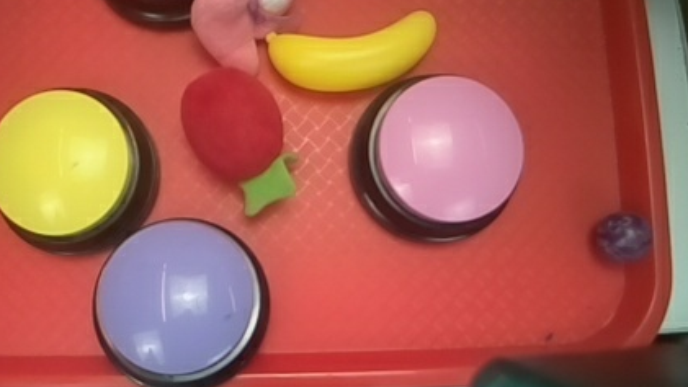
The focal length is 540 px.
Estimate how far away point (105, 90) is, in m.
0.274
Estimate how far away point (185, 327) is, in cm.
21.8
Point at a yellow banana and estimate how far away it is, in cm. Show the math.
Pixel: (370, 59)
Endpoints: (277, 68), (432, 42)
Size in pixels = sqrt((432 - 277)**2 + (68 - 42)**2) = 157 px
True size ~ 7.8 cm
Distance from the camera = focal length * true size / size in pixels = 540 * 7.8 / 157 = 26.8 cm
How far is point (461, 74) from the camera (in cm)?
27.8
